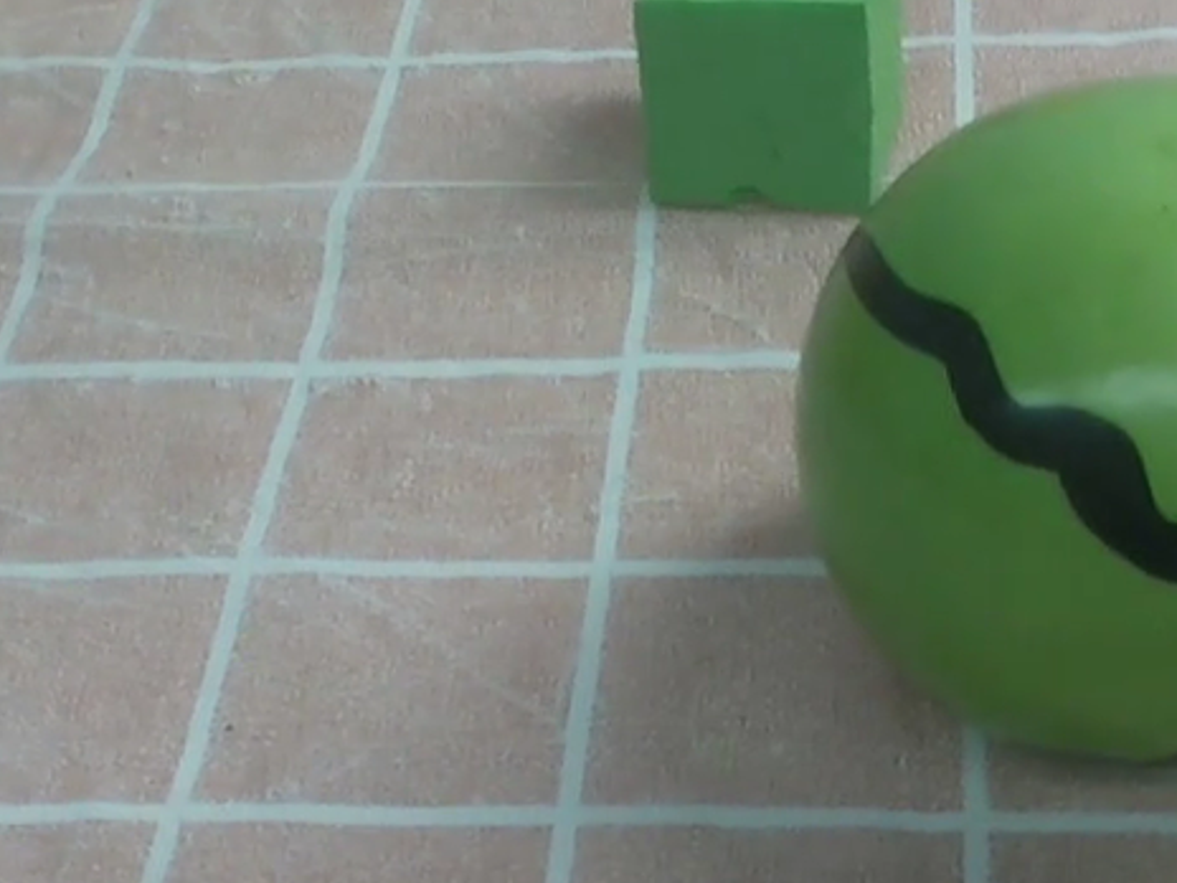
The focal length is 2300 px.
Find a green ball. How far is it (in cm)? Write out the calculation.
Position in the image: (1157, 412)
Endpoints: (1154, 79), (1154, 762)
Size in pixels = 762 − 79 = 683 px
True size ≈ 7.3 cm
Depth = focal length × true size / size in pixels = 2300 × 7.3 / 683 = 24.6 cm
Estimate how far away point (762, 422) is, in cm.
32.4
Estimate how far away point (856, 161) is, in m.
0.345
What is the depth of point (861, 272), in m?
0.252
